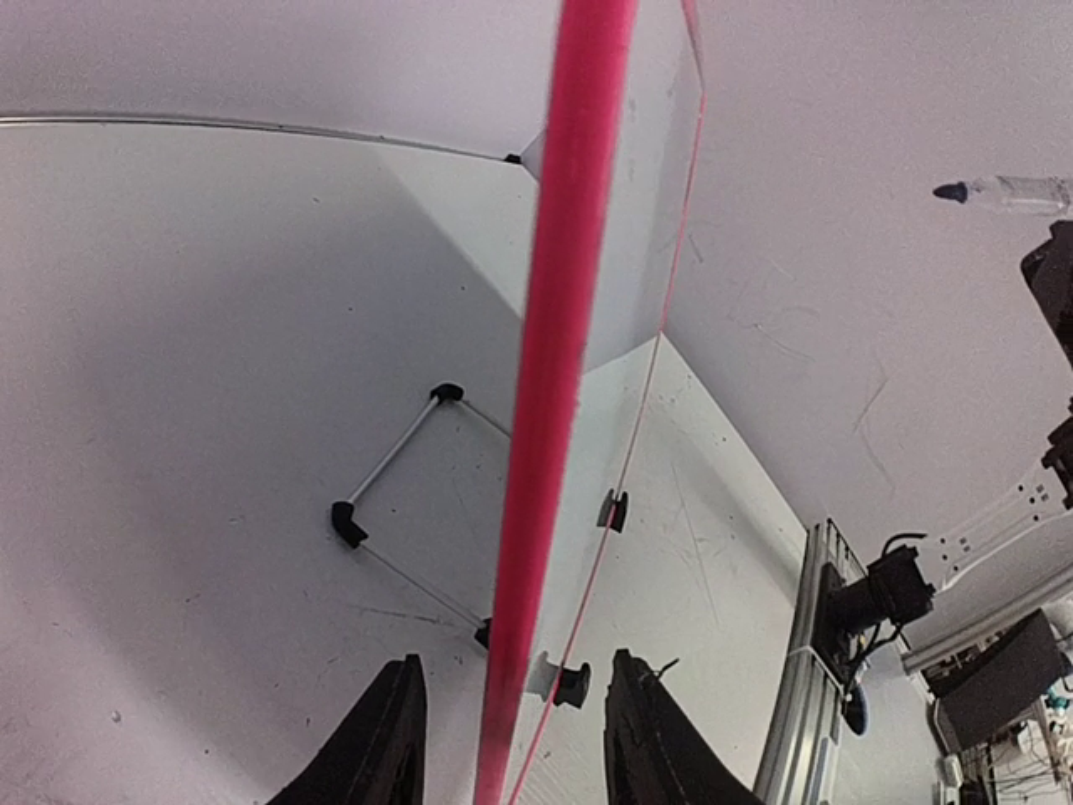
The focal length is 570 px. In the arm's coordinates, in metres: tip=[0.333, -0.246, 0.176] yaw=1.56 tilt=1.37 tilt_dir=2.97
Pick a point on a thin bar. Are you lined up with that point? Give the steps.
Thin bar: at (430, 406)
Where the gripper would land if lowered straight down: (257, 772)
Error right in the picture: about 0.049 m
Error up in the picture: about 0.256 m
Picture right, in the arm's axes = (cos(yaw), sin(yaw)) = (cos(1.56), sin(1.56)) = (0.011, 1.000)
Picture up, in the arm's axes = (-sin(yaw), cos(yaw)) = (-1.000, 0.011)
Move = error right * picture right + error up * picture up = 0.049 * (0.011, 1.000) + 0.256 * (-1.000, 0.011) = (-0.255, 0.052) m
Goal = tip + move = (0.333, -0.246) + (-0.255, 0.052) = (0.078, -0.194) m
Length of the move = sqrt((-0.255)^2 + 0.052^2) = 0.260 m
Lined up (within 0.02 m)? 0.260 >= 0.02, so no
